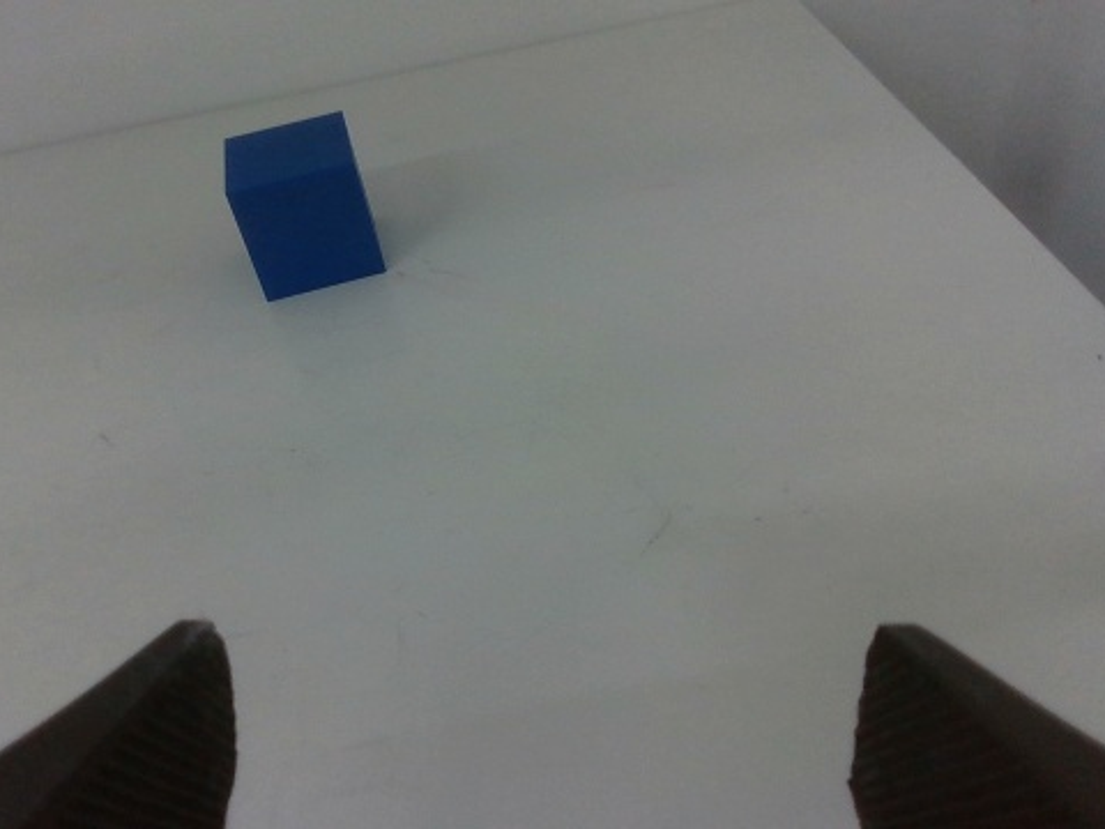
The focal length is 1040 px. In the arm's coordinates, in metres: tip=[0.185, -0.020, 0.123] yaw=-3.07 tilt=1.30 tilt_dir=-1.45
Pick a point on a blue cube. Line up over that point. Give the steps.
Blue cube: at (305, 203)
Where the gripper would land: below the image
Gap right in the image ≈ -0.094 m
Gap up in the image ≈ 0.303 m
Image right, in the arm's axes = (cos(yaw), sin(yaw)) = (cos(-3.07), sin(-3.07)) = (-0.997, -0.072)
Image up, in the arm's axes = (-sin(yaw), cos(yaw)) = (0.072, -0.997)
Move = gap right × image right + gap up × image up = -0.094 × (-0.997, -0.072) + 0.303 × (0.072, -0.997) = (0.116, -0.295) m
Goal = tip + move = (0.185, -0.020) + (0.116, -0.295) = (0.301, -0.315) m
Length of the move = √(0.116² + (-0.295)²) = 0.317 m
Lined up before moving (within 0.02 m)? 0.317 ≥ 0.02, so no
